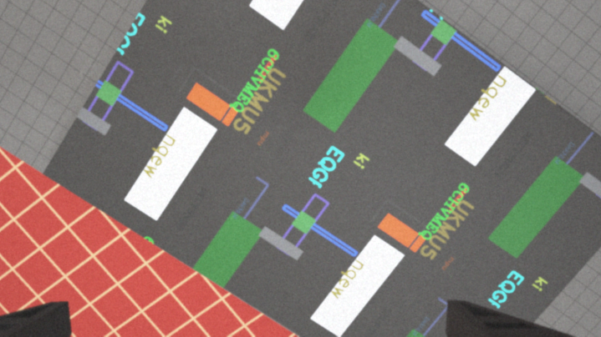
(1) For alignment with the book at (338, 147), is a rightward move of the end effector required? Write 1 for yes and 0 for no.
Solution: 1
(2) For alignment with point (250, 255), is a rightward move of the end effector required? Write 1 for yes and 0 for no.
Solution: 0
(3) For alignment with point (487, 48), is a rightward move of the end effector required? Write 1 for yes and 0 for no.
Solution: 1
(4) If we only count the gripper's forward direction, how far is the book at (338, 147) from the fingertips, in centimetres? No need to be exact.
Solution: approximately 8 centimetres
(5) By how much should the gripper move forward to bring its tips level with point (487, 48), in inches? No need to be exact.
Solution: approximately 4 inches
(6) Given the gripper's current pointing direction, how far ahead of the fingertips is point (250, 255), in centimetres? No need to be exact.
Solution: approximately 8 centimetres
